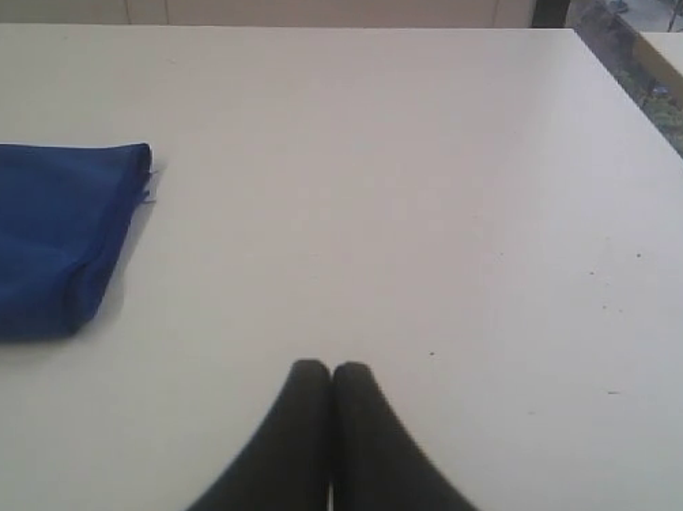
depth of the spot at pixel <12, 25> relative to the spot at pixel <173, 326>, how much more
Report lengths in cm. Tell me briefly. About 32.2 centimeters further away.
Let me know the depth of the spot at pixel <109, 14>. Report lengths in cm. Tell me briefly. It's about 74.9 centimeters away.
Depth comparison between the spot at pixel <336, 219> and the spot at pixel <162, 451>: which is farther? Tell me briefly. The more distant is the spot at pixel <336, 219>.
I want to know how far the spot at pixel <453, 89> is from the camera. Report lengths in cm. Tell me briefly. Roughly 57.9 centimeters.
Has the spot at pixel <182, 106> got more than 24 centimeters of space between it and the camera? Return a boolean. true
